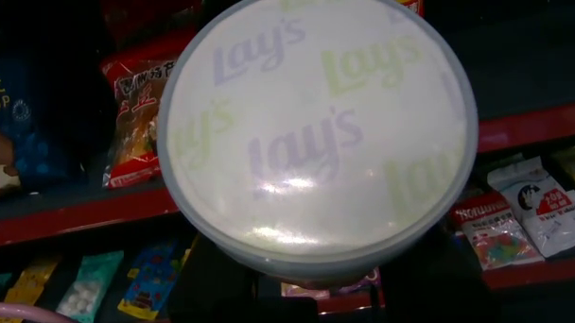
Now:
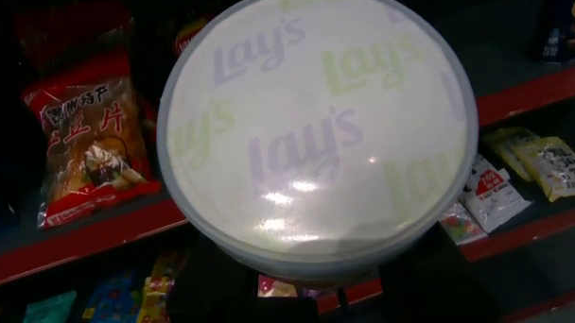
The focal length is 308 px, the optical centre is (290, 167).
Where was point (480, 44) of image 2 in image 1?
[569, 48]
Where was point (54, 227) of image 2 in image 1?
[116, 188]
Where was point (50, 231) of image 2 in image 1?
[111, 192]
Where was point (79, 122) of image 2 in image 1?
[147, 94]
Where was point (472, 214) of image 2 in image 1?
[529, 235]
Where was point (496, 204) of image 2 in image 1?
[559, 227]
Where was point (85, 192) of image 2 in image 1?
[145, 159]
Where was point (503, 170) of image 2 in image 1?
[573, 192]
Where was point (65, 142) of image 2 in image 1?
[133, 111]
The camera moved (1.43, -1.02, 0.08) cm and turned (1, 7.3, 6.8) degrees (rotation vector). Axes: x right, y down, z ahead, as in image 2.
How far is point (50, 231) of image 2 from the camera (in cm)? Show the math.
In image 1: (111, 192)
Lens distortion: small
With the camera's turn undone = (111, 192) rotated by (-1, -7.3, -6.8) degrees = (59, 225)
Parallax in x = 59 - 50 = 9 px, too small to triangulate
Depth by eye ≈ 44.1 cm
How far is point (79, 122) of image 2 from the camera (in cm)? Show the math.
In image 1: (147, 94)
Lens distortion: small
With the camera's turn undone = (147, 94) rotated by (-1, -7.3, -6.8) degrees = (89, 116)
Parallax in x = 89 - 79 = 10 px
Pixels from centre = 89 - 290 = -201 px
Depth = (focal length · move right - pixels from centre · move ahead) / parallax = (308 · 1.43 - (-201) · 0.08) / 10 = (440.44 - (-16.08)) / 10 = 456.52 / 10 = 45.7 cm
